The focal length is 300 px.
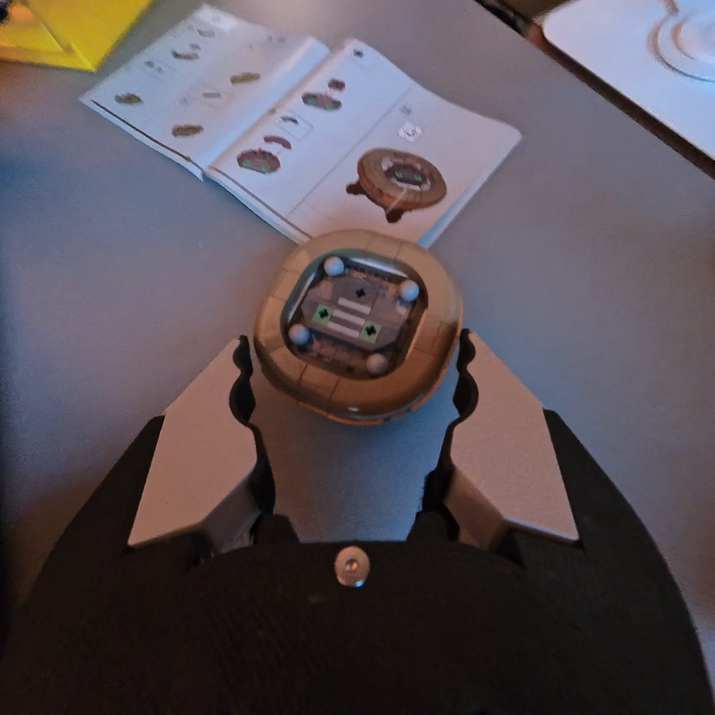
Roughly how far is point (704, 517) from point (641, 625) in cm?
16.0

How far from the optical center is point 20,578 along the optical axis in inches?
6.56

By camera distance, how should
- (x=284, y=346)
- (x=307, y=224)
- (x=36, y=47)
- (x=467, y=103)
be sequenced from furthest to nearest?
(x=36, y=47) → (x=467, y=103) → (x=307, y=224) → (x=284, y=346)

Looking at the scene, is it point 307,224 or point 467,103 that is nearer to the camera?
point 307,224

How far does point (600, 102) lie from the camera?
0.767 ft

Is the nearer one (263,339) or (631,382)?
(263,339)

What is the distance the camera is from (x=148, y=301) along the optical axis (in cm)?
21.9

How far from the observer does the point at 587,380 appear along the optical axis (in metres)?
0.17

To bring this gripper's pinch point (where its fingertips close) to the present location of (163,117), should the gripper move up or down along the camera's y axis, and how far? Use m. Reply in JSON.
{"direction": "up", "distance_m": 0.211}

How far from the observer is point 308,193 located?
22.8 centimetres

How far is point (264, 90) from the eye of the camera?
0.27m

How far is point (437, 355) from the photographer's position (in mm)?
130

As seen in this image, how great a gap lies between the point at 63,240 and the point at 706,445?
1.487 feet

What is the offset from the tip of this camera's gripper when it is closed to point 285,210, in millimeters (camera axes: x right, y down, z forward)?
(-52, -97, 72)

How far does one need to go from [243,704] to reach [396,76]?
35.7cm

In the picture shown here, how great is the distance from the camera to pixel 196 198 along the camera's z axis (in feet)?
0.81

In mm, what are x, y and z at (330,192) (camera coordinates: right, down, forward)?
(-20, -126, 229)

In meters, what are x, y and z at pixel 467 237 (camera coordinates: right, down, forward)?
(0.076, -0.083, 0.208)

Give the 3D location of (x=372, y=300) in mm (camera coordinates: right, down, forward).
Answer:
(7, -28, 145)

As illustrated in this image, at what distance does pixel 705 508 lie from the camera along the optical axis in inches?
5.71

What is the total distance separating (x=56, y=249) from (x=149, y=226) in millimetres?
78

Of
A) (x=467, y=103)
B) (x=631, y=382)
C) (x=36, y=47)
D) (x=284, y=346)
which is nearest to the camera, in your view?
(x=284, y=346)

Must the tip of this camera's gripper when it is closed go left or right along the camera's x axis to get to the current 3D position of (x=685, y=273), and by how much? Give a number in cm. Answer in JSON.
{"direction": "right", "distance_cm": 20.3}

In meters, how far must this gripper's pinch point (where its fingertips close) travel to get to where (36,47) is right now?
0.45

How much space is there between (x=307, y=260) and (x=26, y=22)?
0.39 meters

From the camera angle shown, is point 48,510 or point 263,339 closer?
point 263,339

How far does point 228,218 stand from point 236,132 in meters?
0.09
